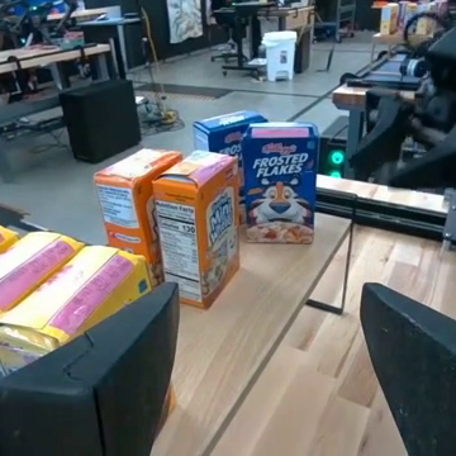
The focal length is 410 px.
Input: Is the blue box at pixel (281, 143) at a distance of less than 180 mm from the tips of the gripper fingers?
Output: No
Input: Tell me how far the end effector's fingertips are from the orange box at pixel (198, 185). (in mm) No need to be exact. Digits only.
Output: 207
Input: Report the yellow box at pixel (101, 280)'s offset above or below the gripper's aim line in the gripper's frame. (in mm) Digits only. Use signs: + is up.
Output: -38
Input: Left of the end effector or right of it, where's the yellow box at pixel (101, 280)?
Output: left
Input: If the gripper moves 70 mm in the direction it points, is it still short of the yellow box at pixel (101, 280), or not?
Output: Yes
